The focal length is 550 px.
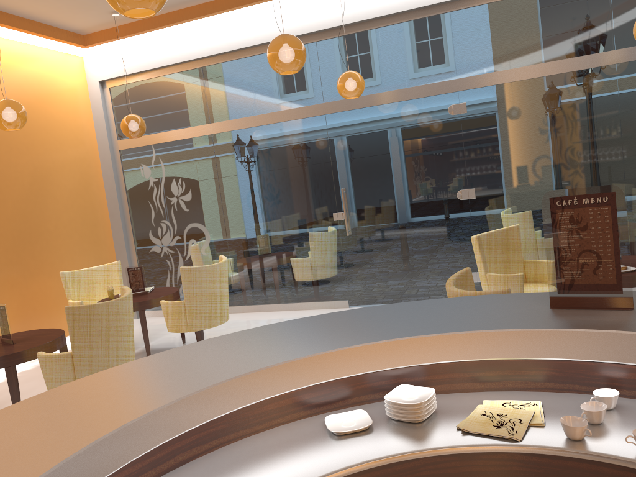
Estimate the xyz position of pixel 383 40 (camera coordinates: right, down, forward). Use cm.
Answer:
(78, -237, 659)

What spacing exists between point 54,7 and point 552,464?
678 cm

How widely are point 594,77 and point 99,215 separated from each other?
660 centimetres

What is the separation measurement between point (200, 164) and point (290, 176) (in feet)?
4.45

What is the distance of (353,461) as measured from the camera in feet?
5.31

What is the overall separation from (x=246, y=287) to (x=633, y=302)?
20.1ft

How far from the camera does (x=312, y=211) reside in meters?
7.17

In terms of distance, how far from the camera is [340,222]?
7073 millimetres

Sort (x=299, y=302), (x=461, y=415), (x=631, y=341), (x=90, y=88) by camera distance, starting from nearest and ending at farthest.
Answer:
(x=631, y=341) → (x=461, y=415) → (x=299, y=302) → (x=90, y=88)

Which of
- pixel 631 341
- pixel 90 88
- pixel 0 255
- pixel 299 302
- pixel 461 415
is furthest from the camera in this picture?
pixel 90 88

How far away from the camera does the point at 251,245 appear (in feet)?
24.7

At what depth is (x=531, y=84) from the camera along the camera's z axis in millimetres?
6128

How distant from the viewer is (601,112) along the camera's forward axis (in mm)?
5943

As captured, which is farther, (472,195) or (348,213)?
(348,213)

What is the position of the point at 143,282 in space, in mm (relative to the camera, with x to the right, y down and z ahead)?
(-1930, 490, 6080)

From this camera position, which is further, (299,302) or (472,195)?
(299,302)

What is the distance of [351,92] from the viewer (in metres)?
5.74

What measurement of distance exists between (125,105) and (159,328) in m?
3.21

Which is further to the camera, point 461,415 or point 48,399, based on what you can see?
point 461,415

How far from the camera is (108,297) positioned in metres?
6.22

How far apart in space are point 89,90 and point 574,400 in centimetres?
787

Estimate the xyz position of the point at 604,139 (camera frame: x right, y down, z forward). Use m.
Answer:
(3.11, -1.07, 5.97)

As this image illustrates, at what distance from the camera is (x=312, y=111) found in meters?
6.98
